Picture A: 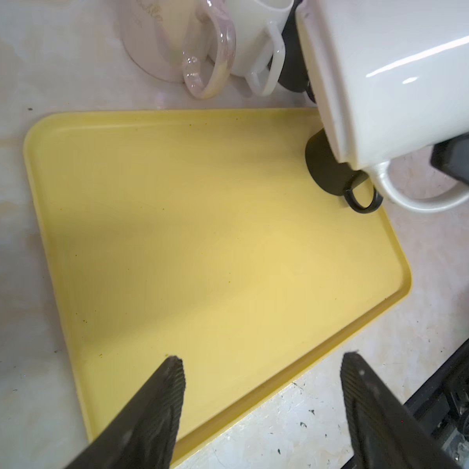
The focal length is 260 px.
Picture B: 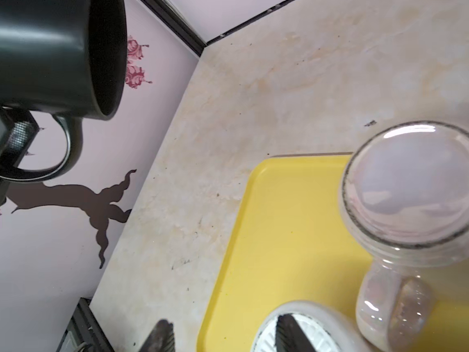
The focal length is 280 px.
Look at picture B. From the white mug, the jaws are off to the left as seen in the photo.
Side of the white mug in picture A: right.
